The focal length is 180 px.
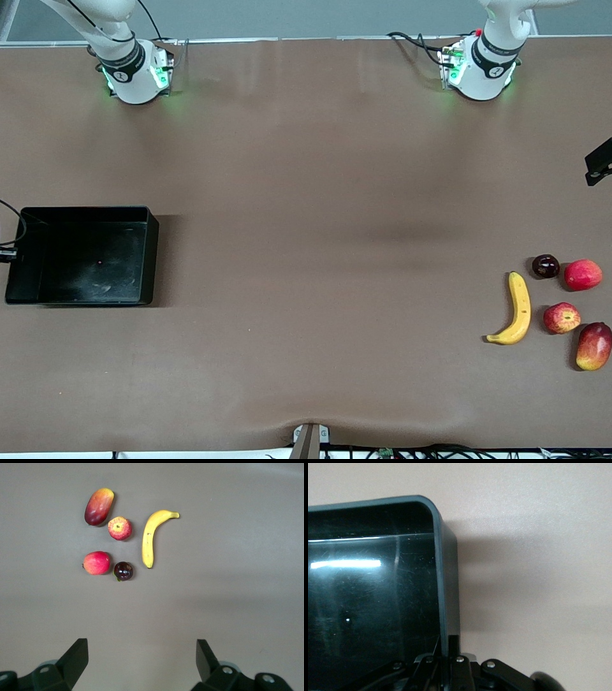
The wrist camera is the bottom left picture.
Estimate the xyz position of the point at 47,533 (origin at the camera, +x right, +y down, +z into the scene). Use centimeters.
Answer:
(-35.6, -15.4, 61.2)

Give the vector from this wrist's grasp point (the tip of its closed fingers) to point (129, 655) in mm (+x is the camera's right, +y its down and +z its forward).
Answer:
(-75, 208, 487)

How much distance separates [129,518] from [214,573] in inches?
12.99

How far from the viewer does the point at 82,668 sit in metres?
0.137

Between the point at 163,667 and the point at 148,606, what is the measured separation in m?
0.227

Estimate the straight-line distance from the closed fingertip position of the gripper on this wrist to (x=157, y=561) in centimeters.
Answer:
45.4

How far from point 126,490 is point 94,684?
0.689 metres

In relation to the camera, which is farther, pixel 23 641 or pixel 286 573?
pixel 23 641

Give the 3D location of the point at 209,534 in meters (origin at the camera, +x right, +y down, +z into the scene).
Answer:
(0.178, -0.142, 0.581)

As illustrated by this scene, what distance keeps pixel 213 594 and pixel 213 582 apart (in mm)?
41

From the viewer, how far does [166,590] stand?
61.3cm

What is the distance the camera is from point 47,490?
594mm

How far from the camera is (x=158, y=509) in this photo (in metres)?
0.582

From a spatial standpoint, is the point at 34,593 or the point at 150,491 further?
the point at 34,593

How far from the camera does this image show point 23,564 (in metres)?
0.631

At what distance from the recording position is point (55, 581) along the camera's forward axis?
0.632 metres

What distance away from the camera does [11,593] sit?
0.647 meters

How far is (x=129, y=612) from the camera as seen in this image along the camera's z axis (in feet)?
2.068

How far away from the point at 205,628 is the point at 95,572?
0.401m

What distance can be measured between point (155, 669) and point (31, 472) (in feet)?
2.567

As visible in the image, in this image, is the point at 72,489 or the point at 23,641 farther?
the point at 23,641

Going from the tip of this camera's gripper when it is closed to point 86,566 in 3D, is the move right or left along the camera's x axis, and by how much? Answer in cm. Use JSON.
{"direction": "left", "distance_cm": 19.2}

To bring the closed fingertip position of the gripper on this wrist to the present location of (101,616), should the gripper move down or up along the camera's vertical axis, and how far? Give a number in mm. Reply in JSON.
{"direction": "down", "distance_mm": 69}

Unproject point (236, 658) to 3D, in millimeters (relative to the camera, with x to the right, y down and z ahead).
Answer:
(285, 272, 626)

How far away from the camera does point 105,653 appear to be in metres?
0.656
